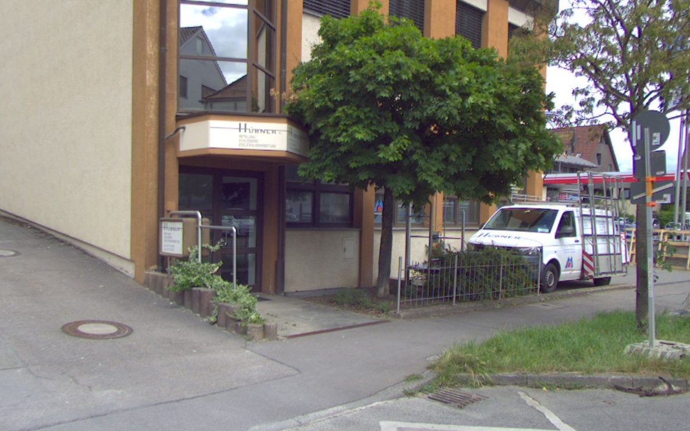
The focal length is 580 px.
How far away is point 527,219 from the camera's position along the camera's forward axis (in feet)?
48.9

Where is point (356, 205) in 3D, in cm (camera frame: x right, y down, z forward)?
(23, -21, 1228)

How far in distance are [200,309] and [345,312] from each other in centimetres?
231

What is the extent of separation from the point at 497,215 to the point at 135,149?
29.4 ft

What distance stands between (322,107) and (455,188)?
88.2 inches

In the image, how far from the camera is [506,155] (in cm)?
861

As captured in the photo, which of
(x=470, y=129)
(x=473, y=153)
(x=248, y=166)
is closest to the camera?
(x=473, y=153)

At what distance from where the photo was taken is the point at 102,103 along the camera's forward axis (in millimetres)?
9727

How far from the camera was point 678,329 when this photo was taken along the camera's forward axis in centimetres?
811

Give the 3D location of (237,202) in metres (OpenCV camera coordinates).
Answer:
(-2.19, -0.25, 11.56)

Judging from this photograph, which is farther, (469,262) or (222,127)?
(469,262)

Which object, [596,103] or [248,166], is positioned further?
[248,166]

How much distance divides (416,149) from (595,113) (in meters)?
3.29

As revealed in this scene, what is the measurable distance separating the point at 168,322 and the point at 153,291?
1.53 metres

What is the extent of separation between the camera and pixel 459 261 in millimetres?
9747

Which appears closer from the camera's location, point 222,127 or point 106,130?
point 222,127

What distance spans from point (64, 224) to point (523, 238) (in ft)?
31.3

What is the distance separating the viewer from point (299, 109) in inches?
357

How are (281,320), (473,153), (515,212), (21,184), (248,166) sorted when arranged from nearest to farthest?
(281,320) < (473,153) < (248,166) < (21,184) < (515,212)

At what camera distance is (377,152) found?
8283mm

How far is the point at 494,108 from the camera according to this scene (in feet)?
27.2

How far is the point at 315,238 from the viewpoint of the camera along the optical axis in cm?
1129

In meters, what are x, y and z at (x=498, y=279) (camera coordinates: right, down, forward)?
(2.74, 1.11, 10.79)
